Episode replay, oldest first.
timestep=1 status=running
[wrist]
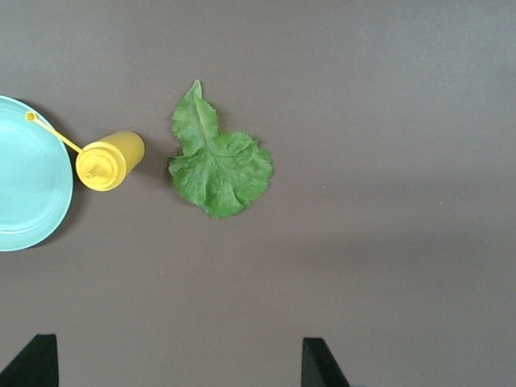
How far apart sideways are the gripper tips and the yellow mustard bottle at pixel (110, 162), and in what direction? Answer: left: 0.079 m
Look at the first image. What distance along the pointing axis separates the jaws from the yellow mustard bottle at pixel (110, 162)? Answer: about 0.229 m
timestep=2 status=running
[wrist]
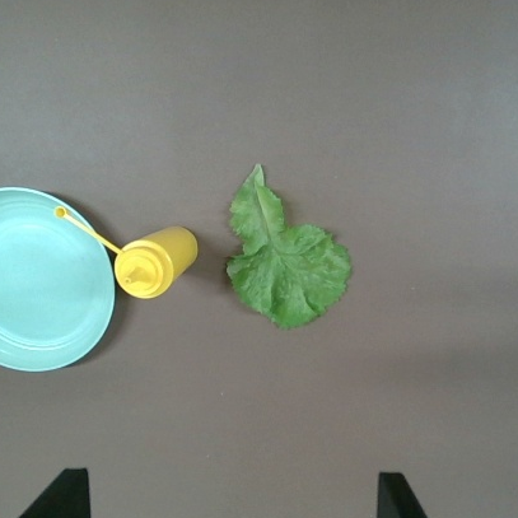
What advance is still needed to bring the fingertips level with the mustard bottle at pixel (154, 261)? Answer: about 0.230 m
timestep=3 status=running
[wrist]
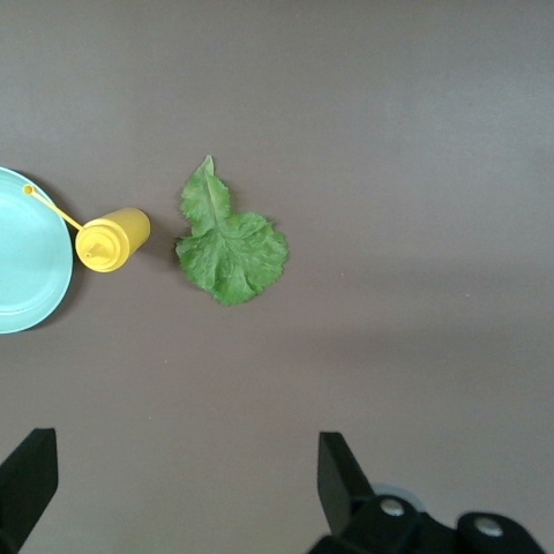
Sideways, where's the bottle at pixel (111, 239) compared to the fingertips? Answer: left: 0.081 m
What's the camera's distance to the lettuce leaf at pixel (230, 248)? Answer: about 0.521 m
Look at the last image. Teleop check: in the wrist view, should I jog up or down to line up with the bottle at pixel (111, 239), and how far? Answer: up: 0.068 m
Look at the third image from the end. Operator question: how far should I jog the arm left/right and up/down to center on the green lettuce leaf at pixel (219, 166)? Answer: right: 0.025 m, then up: 0.053 m
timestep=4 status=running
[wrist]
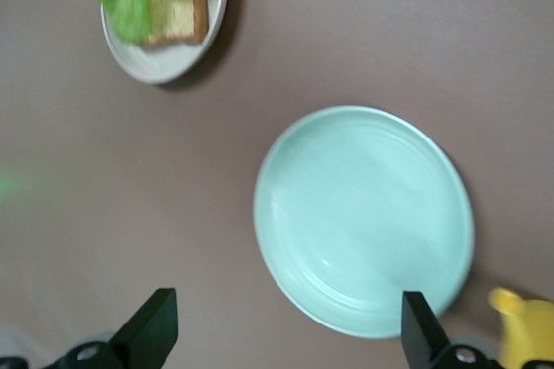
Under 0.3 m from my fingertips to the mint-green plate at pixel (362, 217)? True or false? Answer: true
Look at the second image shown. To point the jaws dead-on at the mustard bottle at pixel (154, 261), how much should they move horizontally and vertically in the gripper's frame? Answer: left: 0.077 m, then up: 0.067 m
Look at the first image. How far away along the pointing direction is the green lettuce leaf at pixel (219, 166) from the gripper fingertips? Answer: about 0.367 m
